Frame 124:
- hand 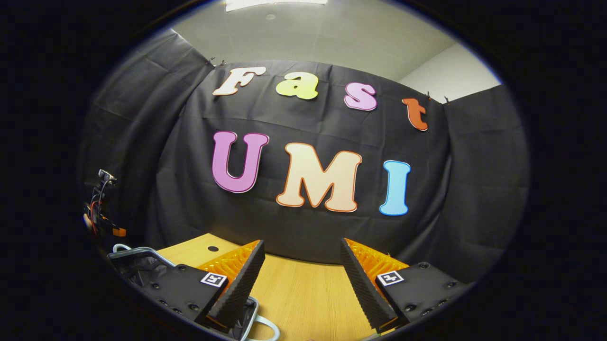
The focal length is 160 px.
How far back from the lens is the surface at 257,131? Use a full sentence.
Looking through the camera, the surface at 257,131 is about 26.6 inches away.
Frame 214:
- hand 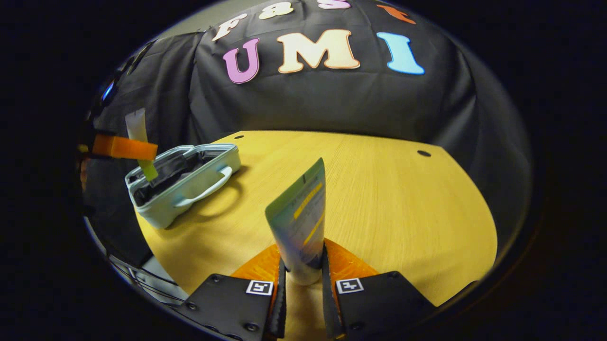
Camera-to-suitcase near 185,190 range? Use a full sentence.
In camera coordinates, the suitcase near 185,190 has a depth of 9.7 inches.
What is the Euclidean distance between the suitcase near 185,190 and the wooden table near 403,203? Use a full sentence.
Taking depth into account, the suitcase near 185,190 and the wooden table near 403,203 are 17.7 inches apart.
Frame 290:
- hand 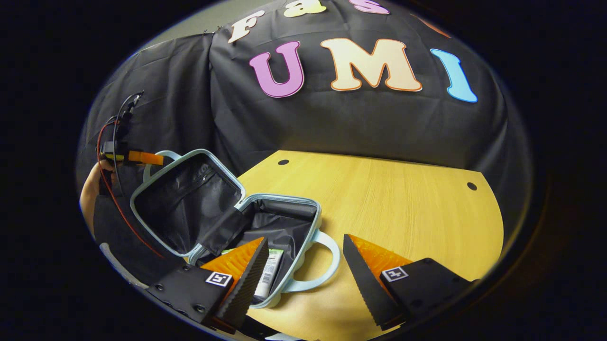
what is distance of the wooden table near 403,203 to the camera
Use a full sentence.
Judging by eye, the wooden table near 403,203 is 15.0 inches from the camera.
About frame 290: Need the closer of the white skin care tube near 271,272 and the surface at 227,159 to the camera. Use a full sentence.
In the depth comparison of the white skin care tube near 271,272 and the surface at 227,159, the closer one is the white skin care tube near 271,272.
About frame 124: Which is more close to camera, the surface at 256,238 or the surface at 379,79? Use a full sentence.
Out of the surface at 256,238 and the surface at 379,79, closest to the camera is the surface at 256,238.
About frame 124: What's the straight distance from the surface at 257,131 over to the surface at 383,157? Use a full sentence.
The 3D distance between the surface at 257,131 and the surface at 383,157 comes to 25.4 inches.
